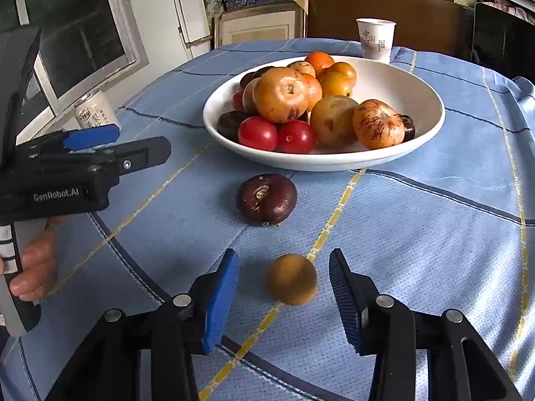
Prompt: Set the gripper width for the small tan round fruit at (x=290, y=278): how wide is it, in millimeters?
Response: Maybe 27 millimeters.

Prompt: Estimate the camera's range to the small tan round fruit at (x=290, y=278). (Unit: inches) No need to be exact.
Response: Close to 5 inches.

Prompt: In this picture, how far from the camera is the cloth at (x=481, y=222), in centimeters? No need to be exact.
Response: Close to 14 centimeters.

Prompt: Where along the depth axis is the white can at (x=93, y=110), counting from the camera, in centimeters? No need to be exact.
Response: It's about 27 centimeters away.

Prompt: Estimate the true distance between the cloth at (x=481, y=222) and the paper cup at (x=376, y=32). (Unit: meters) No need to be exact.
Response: Roughly 0.36 meters in a straight line.

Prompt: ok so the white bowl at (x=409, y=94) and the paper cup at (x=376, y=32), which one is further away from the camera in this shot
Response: The paper cup is more distant.

